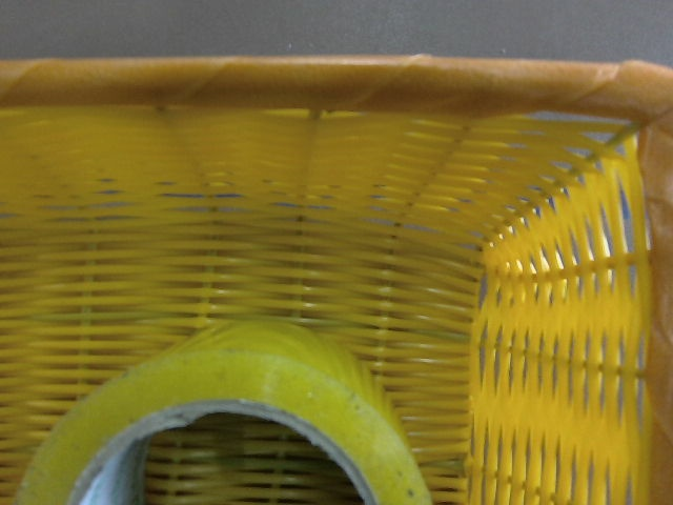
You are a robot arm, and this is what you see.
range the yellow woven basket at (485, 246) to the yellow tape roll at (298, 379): 8cm
